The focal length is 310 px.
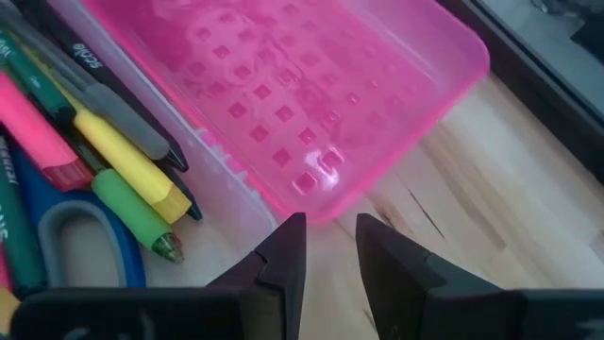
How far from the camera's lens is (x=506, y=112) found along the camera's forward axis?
8.08 inches

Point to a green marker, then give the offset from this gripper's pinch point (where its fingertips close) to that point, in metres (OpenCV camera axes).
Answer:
(139, 219), offset (-0.069, -0.002, -0.001)

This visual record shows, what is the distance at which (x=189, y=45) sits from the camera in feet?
0.558

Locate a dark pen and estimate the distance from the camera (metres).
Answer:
[105, 100], 0.118 metres

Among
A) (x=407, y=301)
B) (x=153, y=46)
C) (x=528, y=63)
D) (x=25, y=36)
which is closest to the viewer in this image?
(x=407, y=301)

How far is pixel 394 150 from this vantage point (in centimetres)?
17.0

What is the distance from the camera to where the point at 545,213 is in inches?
6.81

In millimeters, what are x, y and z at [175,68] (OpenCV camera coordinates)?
(-66, -53, 156)

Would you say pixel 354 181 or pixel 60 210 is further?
pixel 354 181

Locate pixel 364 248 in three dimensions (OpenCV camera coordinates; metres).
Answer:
(0.019, 0.024, 0.094)

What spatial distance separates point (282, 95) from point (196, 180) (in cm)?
6.8

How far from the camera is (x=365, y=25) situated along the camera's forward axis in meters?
0.200

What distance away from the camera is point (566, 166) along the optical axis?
19.4 cm

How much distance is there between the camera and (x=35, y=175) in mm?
111

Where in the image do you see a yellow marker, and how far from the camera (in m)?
(127, 161), 0.113 m

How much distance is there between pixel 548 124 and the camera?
0.675 feet

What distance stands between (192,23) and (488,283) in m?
0.189

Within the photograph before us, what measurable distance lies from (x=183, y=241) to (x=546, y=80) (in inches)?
9.59

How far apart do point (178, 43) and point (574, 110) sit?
248 millimetres

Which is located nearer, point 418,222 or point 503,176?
point 418,222
